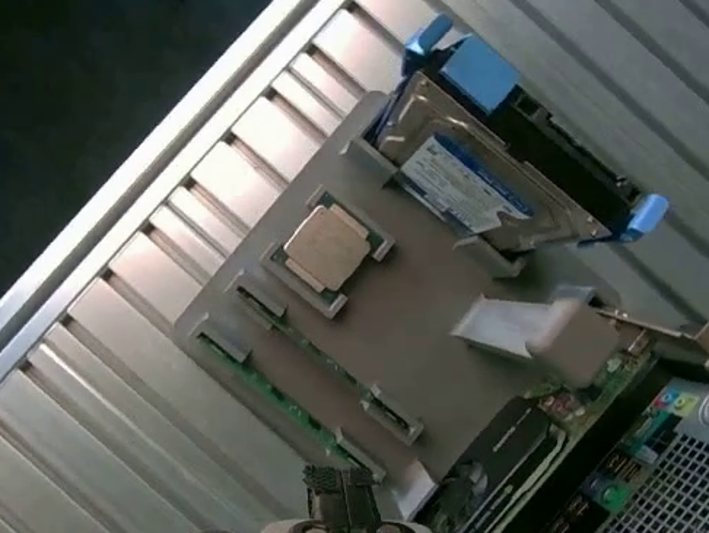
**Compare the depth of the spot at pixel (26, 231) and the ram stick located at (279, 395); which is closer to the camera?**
ram stick located at (279, 395)

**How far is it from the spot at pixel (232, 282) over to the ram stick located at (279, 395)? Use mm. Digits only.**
76

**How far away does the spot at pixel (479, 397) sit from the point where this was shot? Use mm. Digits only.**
376

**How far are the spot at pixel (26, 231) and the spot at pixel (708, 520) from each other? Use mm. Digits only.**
1244

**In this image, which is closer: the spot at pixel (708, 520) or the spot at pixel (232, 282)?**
spot at pixel (708, 520)

